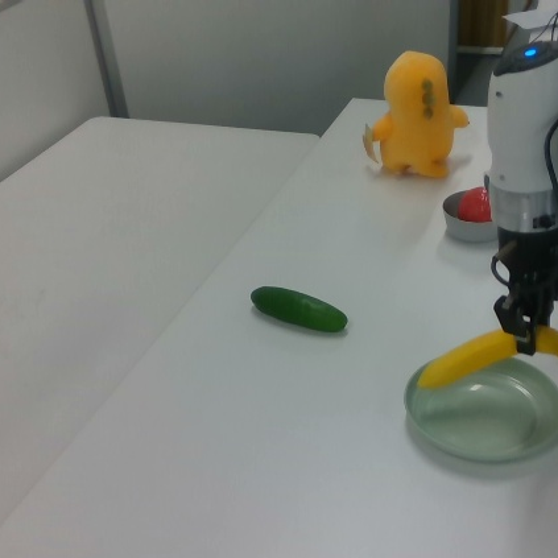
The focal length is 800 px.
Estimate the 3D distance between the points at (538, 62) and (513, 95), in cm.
3.7
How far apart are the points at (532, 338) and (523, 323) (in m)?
0.046
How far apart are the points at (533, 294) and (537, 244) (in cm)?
7.6
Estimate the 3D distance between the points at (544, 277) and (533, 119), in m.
0.216
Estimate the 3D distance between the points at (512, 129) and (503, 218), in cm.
10.5
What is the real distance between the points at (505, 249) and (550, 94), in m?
0.187
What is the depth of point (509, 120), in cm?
79.6
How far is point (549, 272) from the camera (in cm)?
93.0
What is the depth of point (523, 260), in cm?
88.8
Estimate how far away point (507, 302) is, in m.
0.903
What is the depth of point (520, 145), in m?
0.804
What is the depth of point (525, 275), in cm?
89.9
